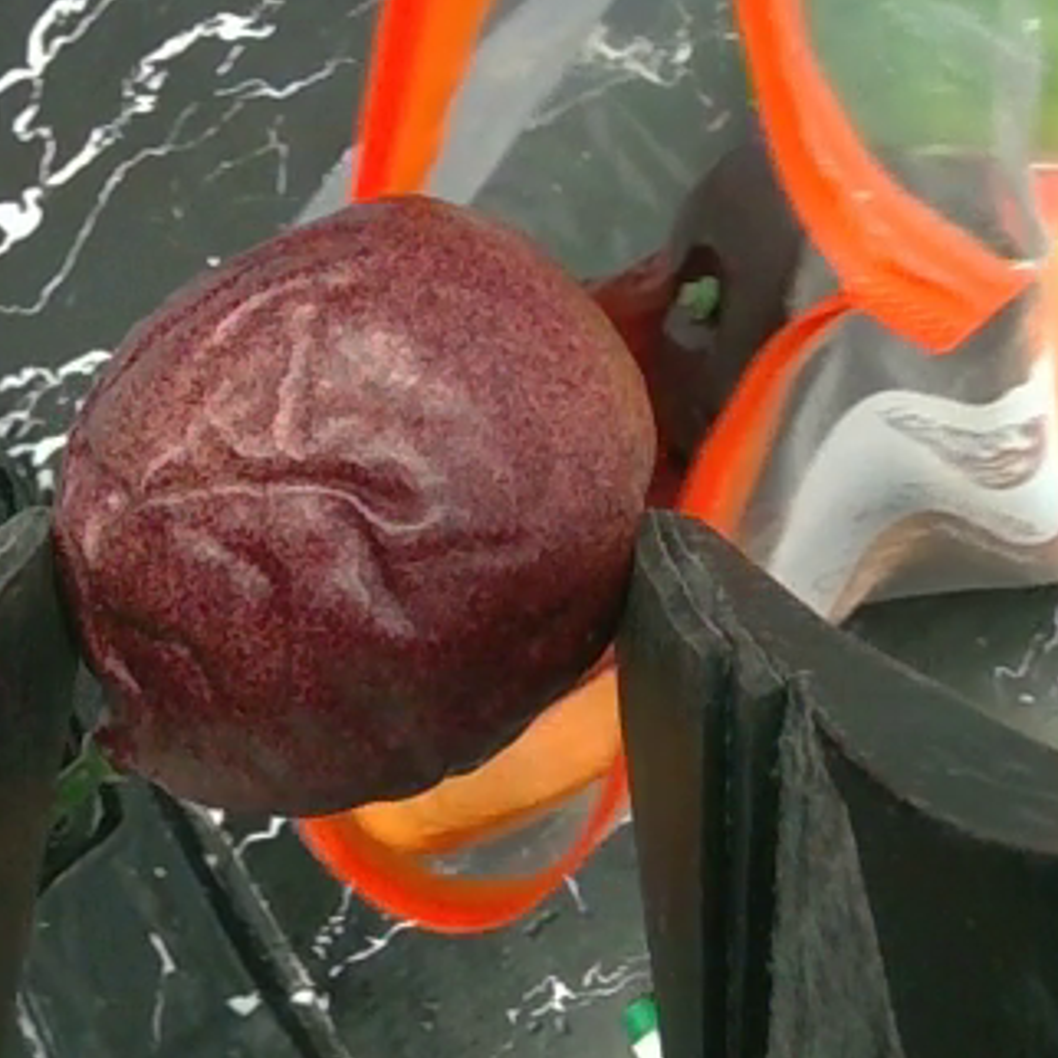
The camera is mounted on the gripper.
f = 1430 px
Q1. will need to grip the dark maroon round fruit, how wide is it
Measure in mm. A rough figure will do.
A1. Approx. 57 millimetres

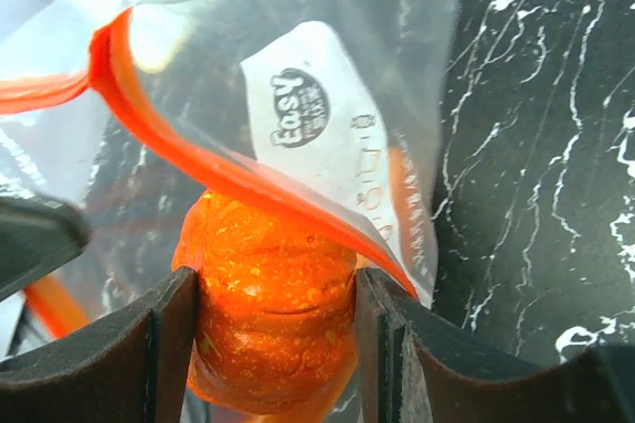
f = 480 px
Q2. will need to grip the orange ribbed toy pumpkin, how wide is it
Measure in mm. A rough figure will do.
A2. Approx. 48 millimetres

